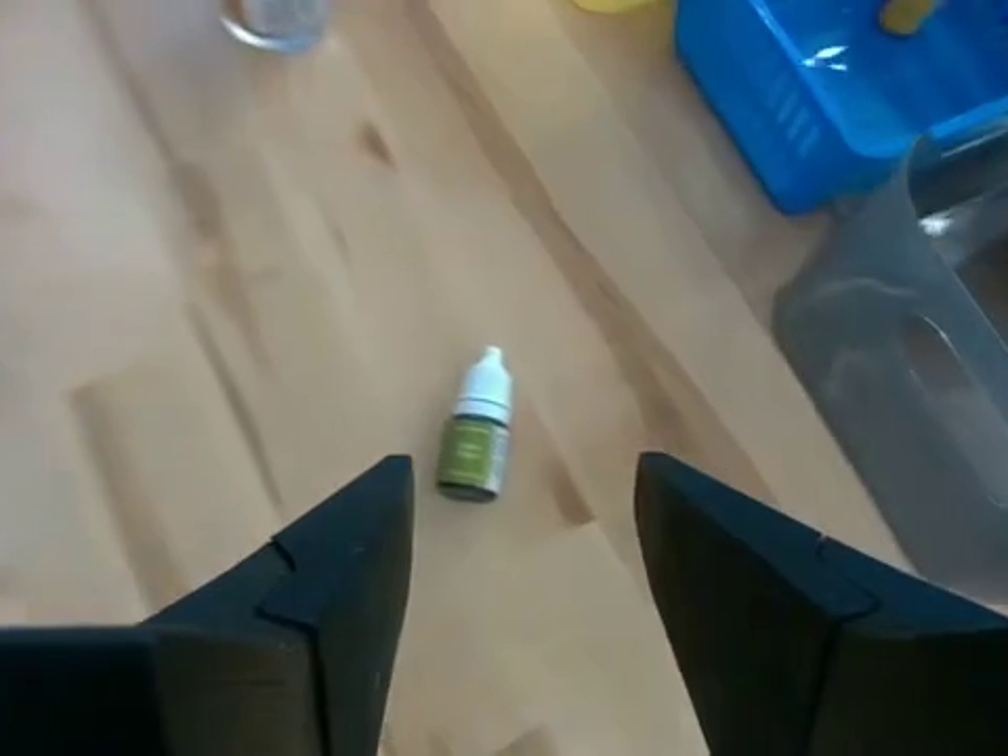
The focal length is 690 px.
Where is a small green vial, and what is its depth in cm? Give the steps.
Position in the image: (471, 465)
Edges: (466, 498), (491, 347)
Apparent size = √((491 − 466)² + (498 − 347)²) = 153 px
True size ≈ 4.8 cm
Depth = focal length × true size ÷ apparent size = 690 × 4.8 ÷ 153 = 21.6 cm
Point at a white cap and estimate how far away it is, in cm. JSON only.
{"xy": [486, 395], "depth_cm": 20.9}
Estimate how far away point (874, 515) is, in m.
0.225
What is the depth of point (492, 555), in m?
0.210
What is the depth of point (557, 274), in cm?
24.2
